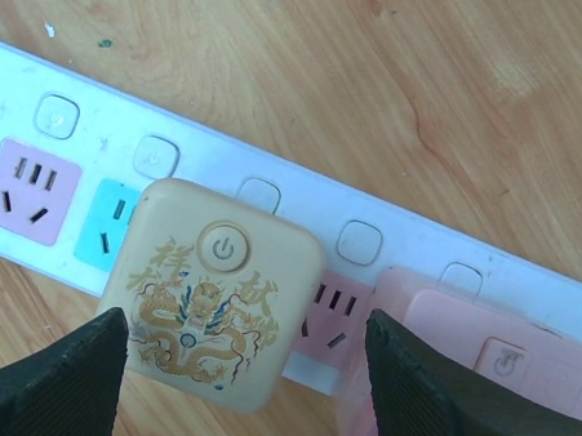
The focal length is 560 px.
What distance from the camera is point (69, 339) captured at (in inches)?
4.55

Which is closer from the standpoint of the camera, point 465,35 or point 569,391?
point 569,391

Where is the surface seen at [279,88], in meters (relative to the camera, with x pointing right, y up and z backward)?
(-0.005, 0.055, -0.242)

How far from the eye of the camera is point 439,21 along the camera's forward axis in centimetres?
24.3

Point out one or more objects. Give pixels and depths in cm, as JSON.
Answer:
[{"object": "beige plug", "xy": [213, 293], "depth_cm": 15.3}, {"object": "pink plug", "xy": [487, 348], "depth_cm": 15.2}]

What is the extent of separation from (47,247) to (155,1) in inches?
4.51

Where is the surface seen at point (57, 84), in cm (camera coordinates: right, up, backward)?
(-8.9, 5.1, -21.1)

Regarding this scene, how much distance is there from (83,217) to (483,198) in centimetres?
16.6

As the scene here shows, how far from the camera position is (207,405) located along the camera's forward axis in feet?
0.797

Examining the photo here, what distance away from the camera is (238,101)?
0.242 metres

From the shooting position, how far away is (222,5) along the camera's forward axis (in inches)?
9.53

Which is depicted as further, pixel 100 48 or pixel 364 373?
pixel 100 48

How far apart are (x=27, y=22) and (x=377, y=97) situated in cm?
15.6

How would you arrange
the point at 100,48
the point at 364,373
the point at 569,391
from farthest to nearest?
the point at 100,48
the point at 364,373
the point at 569,391

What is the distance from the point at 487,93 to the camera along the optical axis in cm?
24.3

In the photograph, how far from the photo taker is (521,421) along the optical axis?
7.6 centimetres

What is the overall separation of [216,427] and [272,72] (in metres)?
0.158

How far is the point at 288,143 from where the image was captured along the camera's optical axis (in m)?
0.243
